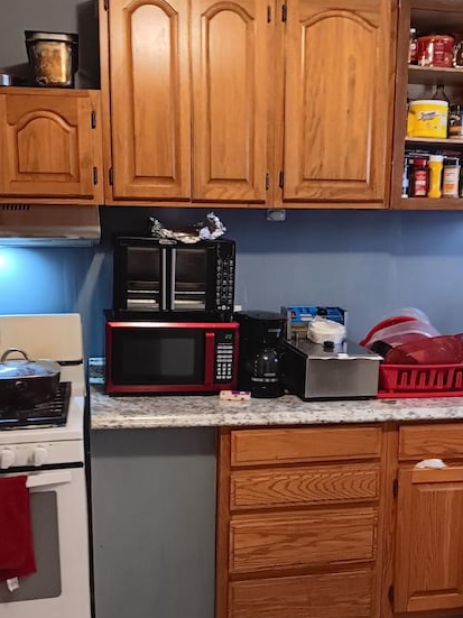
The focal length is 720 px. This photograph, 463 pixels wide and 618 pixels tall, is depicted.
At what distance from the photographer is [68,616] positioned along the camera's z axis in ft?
7.13

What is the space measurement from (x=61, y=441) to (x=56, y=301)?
2.64ft

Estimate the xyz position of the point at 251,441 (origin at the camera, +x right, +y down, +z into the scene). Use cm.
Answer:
(7, 43, 232)

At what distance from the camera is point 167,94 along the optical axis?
2490 mm

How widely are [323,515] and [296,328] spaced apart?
2.46 ft

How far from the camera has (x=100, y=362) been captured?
285cm

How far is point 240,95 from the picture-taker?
2.53 metres

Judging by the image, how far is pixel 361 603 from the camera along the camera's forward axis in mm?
2470

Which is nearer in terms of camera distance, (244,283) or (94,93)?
(94,93)

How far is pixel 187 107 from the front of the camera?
2495 millimetres

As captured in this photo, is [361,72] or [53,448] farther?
[361,72]

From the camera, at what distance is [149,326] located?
2444 mm

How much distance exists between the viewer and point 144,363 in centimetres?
247

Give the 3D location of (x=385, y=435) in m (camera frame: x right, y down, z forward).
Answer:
(0.52, 0.43, 2.42)

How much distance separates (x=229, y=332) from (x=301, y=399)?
13.4 inches

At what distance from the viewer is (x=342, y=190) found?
2638 millimetres

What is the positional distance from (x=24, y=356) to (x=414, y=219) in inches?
65.0

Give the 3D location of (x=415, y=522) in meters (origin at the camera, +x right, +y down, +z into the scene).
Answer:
(0.64, 0.74, 2.47)

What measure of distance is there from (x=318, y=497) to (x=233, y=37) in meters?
1.57

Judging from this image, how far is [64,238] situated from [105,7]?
75 cm

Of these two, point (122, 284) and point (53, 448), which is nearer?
point (53, 448)
